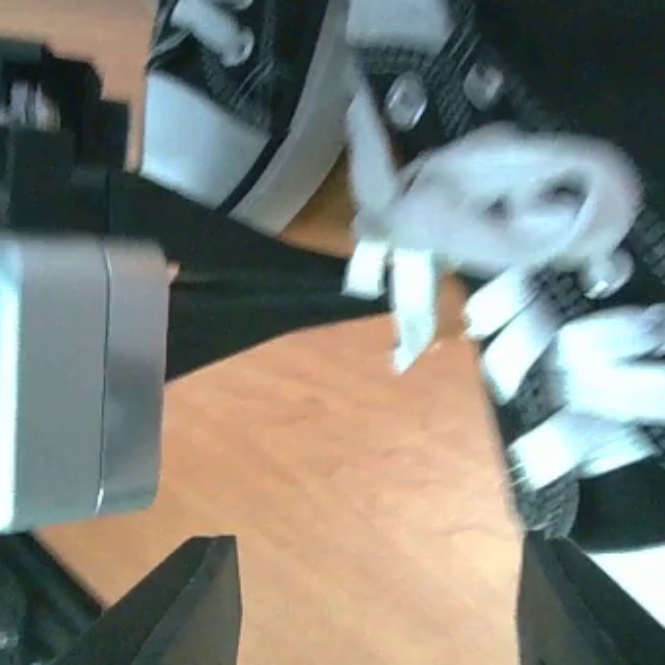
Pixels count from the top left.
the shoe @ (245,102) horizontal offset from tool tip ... 0.041 m to the left
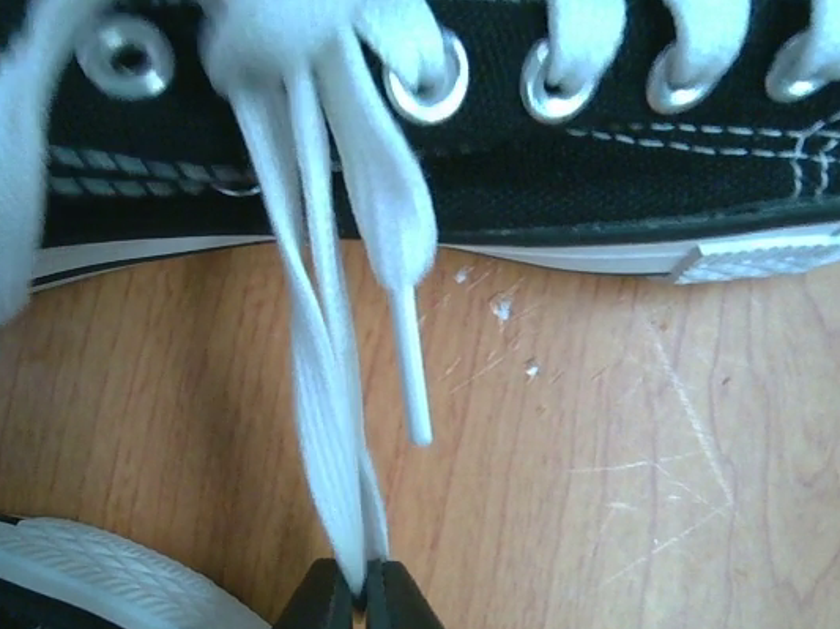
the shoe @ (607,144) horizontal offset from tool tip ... 0.032 m to the right
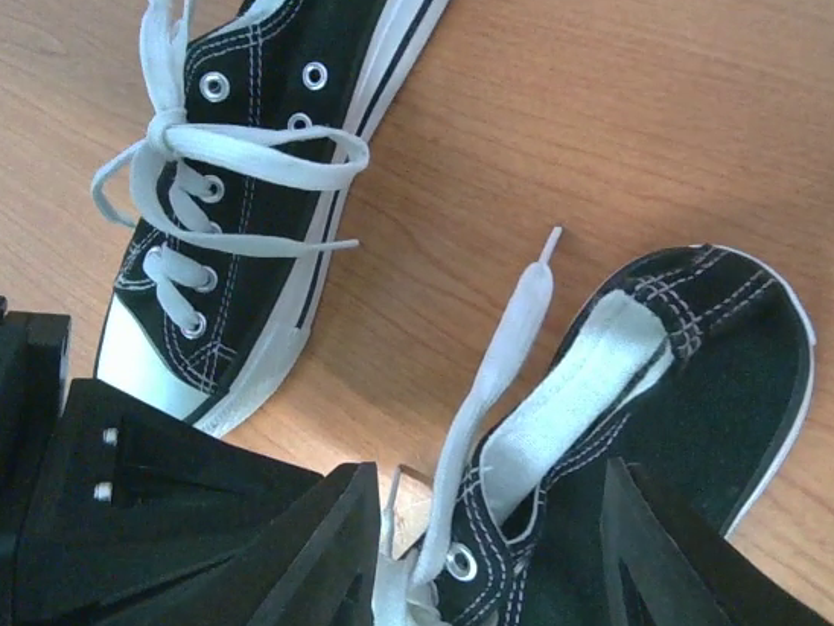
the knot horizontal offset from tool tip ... 0.103 m to the left
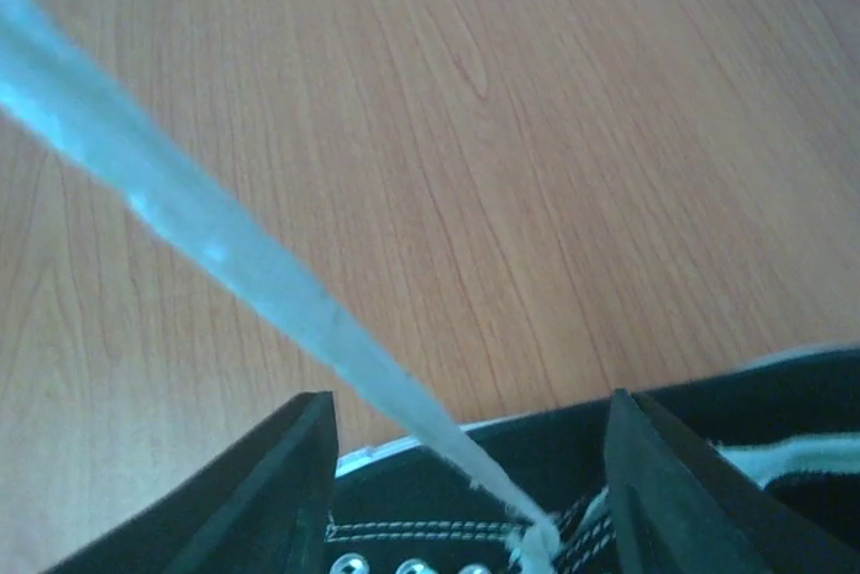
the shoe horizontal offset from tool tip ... 0.078 m to the right
